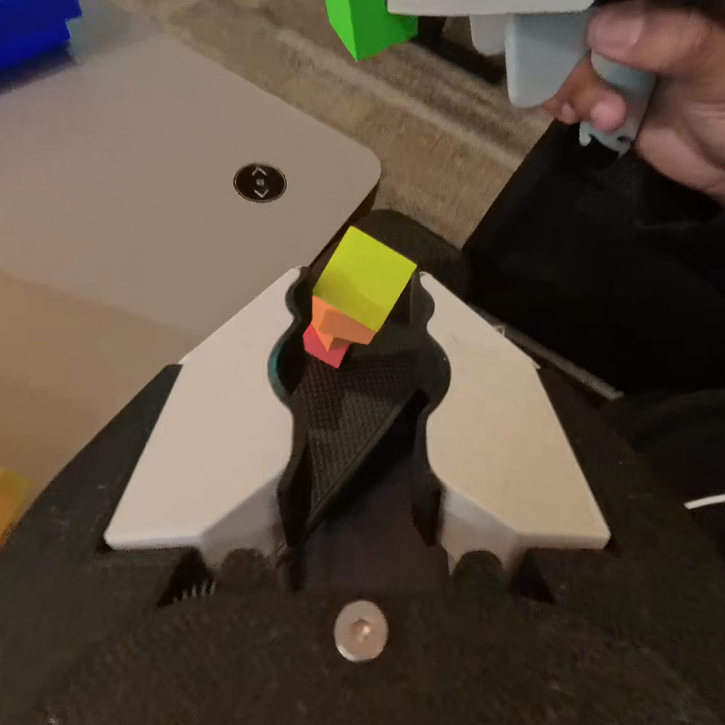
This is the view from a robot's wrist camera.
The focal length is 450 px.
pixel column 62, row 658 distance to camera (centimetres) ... 6
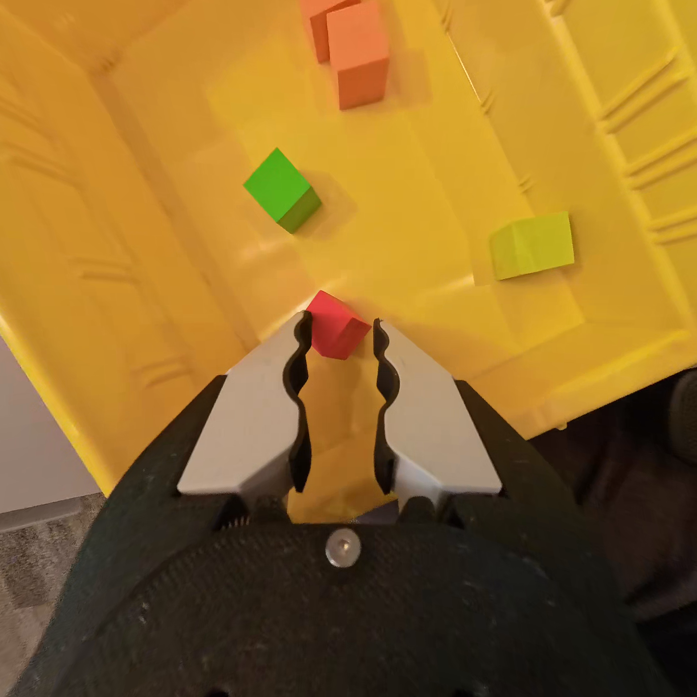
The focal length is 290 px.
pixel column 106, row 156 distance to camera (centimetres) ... 15
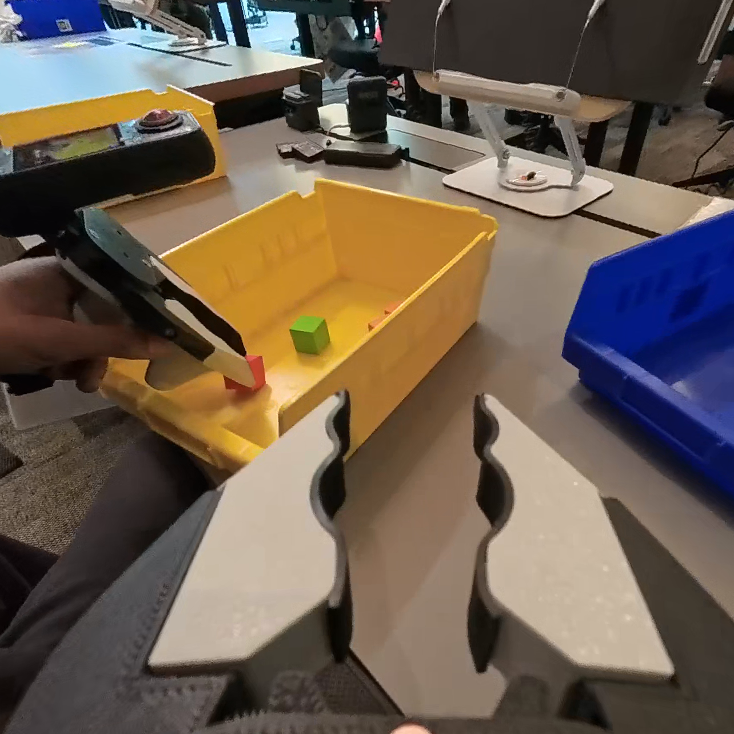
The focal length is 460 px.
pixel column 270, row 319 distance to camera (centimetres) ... 51
